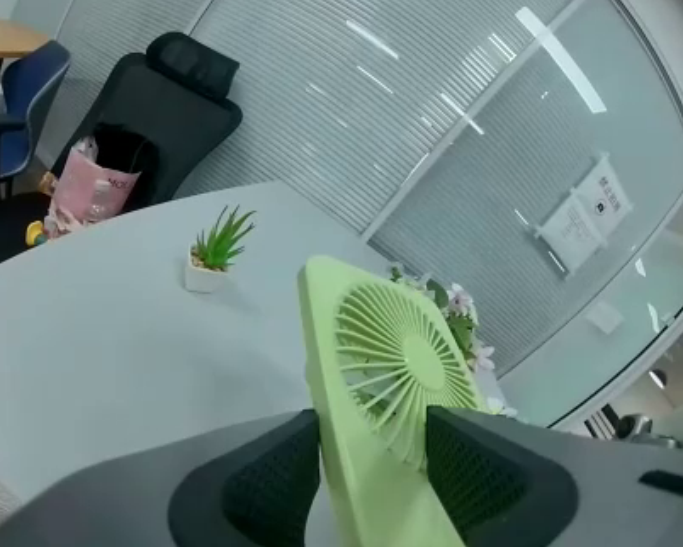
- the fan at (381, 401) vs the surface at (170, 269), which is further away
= surface at (170, 269)
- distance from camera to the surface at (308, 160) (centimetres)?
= 92.2
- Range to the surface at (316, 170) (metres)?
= 0.932
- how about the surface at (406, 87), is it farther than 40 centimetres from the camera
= Yep.
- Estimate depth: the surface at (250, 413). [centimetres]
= 24.4
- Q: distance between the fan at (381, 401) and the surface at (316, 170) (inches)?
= 37.4
